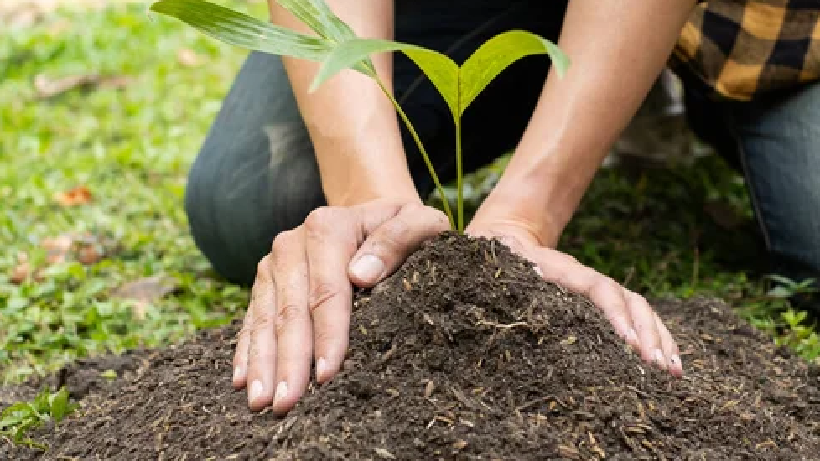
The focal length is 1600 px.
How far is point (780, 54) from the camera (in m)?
1.42
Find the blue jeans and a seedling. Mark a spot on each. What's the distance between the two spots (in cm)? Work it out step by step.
Blue jeans: pixel (790, 153), depth ≈ 143.7 cm
Seedling: pixel (361, 51), depth ≈ 87.1 cm
Offset in the image plane ≈ 34.4 cm
Depth offset = 143.7 - 87.1 = 56.6 cm
Straight-line distance = sqrt(offset in the image plane^2 + depth offset^2) = sqrt(34.4^2 + 56.6^2) = 66.2 cm
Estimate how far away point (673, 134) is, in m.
1.74
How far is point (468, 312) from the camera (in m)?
1.01
